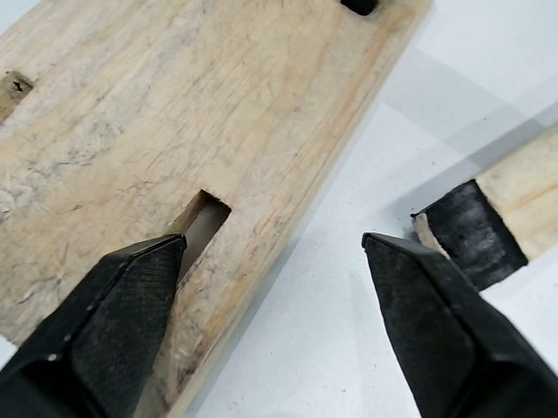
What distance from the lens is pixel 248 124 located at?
0.11 m

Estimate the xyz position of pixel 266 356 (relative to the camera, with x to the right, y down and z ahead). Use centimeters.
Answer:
(-0.4, 5.2, 10.4)

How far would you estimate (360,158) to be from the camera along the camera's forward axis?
0.12 metres

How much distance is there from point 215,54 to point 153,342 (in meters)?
0.12

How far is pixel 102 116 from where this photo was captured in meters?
0.11

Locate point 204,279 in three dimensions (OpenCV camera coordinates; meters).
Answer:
(-0.025, 0.019, 0.091)

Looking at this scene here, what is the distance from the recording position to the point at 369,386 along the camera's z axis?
10.2 centimetres

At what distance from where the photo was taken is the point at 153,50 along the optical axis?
11.5 cm

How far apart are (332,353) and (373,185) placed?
7.4 centimetres

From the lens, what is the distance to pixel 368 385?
0.10 metres

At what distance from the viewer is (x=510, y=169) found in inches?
4.02

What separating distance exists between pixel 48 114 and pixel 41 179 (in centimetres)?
2.9

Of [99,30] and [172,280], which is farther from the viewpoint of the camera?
[99,30]

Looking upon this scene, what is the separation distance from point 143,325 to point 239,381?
0.05m

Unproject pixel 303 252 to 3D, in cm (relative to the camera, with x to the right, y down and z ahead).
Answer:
(1.2, 1.2, 11.5)

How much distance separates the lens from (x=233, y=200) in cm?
9.8

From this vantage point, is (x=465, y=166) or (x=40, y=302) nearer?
(x=40, y=302)

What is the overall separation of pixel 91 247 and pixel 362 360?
111 mm

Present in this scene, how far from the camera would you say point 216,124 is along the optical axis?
107 mm

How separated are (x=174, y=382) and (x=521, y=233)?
0.13 metres

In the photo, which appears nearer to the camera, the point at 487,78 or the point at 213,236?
the point at 213,236
